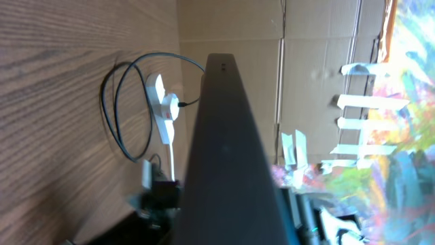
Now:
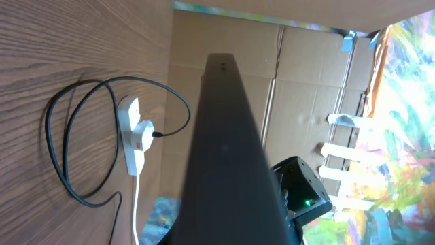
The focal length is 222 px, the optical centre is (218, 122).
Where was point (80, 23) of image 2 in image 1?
[108, 13]
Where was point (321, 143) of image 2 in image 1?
[336, 95]
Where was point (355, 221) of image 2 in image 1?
[378, 166]
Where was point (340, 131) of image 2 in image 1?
[355, 81]
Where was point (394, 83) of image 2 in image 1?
[409, 22]
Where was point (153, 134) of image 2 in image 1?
[179, 104]
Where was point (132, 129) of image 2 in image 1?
[161, 102]
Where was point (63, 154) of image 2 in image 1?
[116, 123]
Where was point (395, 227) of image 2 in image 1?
[420, 167]
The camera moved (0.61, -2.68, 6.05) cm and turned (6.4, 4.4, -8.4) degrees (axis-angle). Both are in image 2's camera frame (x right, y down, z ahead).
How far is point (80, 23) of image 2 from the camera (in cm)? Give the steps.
Match in image 1: (108, 13)
Lens distortion: small
Corrected for the turn = (108, 13) rotated by (-6.4, -4.4, 8.4) degrees = (108, 23)
Parallax in x = 108 − 80 = 28 px
Pixels from centre = 108 − 218 = -110 px
Depth = (focal length × move right − pixels from centre × move ahead) ÷ parallax = (222 × 0.61 − (-110) × 6.05) ÷ 28 = (135.42 − (-665.5)) ÷ 28 = 800.92 ÷ 28 = 28.6 cm
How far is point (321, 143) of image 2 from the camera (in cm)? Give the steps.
Match in image 1: (336, 95)
Lens distortion: small
Corrected for the turn = (336, 95) rotated by (-6.4, -4.4, 8.4) degrees = (315, 136)
Parallax in y = 136 − 143 = -7 px, too small to triangulate
Depth ≈ 100.8 cm
